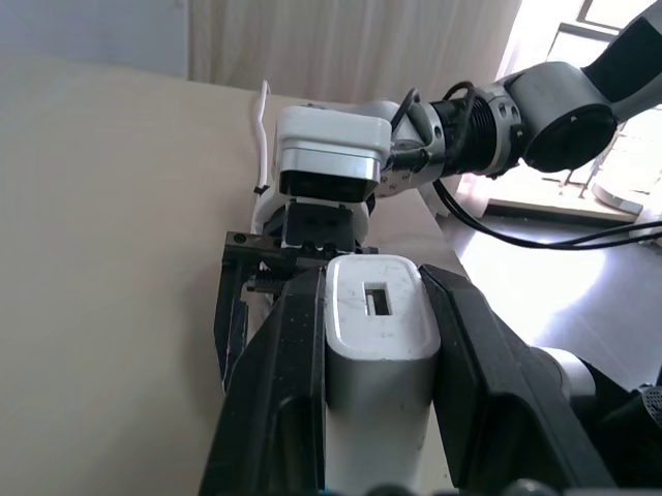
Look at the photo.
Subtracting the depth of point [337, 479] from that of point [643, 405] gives 24.1 centimetres.
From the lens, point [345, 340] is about 7.5 centimetres away.
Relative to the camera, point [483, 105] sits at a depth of 28.6 centimetres.
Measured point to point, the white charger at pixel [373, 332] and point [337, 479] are 3.8 centimetres apart.
